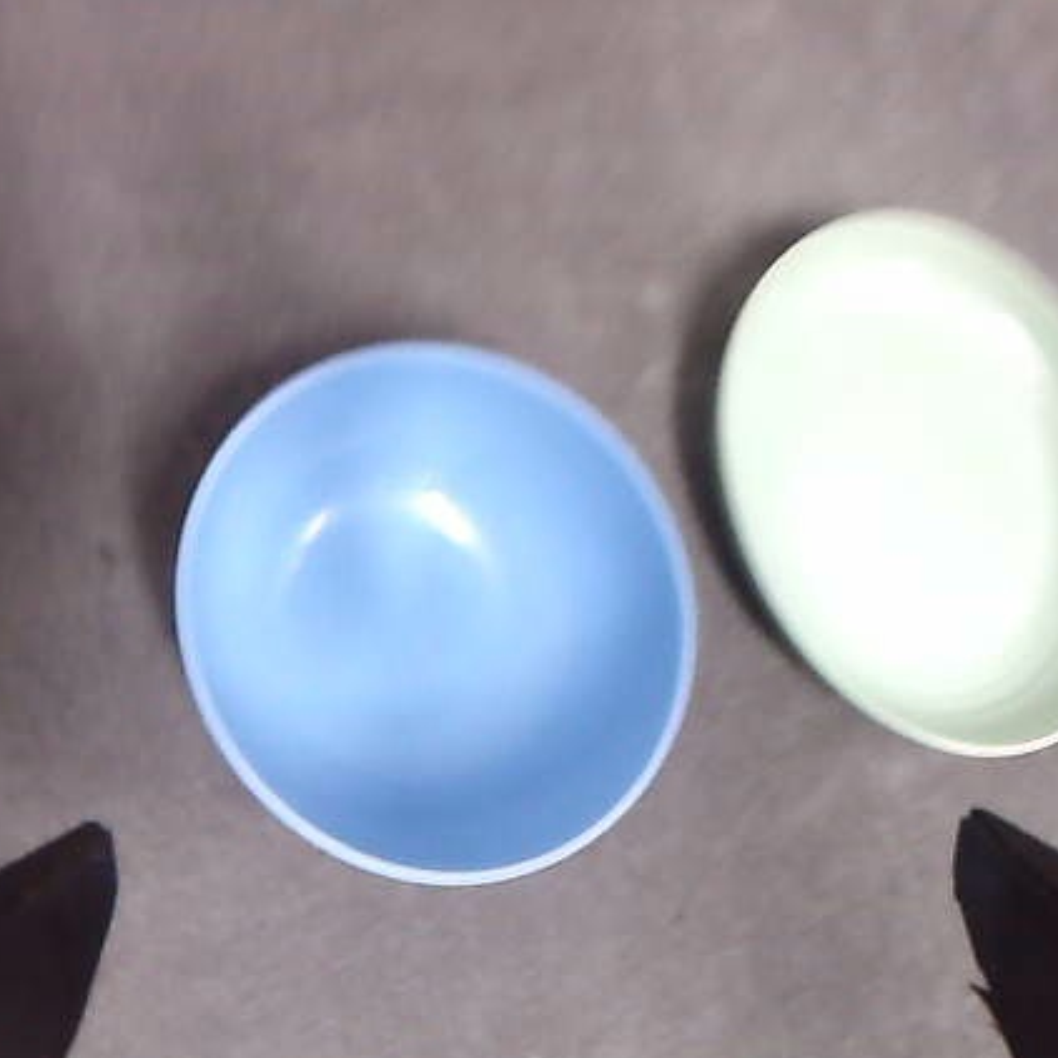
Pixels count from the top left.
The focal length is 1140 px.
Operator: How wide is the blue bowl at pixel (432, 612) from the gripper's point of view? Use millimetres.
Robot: 137 millimetres.
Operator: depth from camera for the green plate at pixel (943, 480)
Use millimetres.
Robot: 433 millimetres.
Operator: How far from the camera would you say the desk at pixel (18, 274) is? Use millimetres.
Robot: 309 millimetres.
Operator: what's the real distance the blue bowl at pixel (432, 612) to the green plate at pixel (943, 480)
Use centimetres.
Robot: 21.5 centimetres.
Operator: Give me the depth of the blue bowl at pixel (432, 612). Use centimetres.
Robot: 33.2 centimetres.
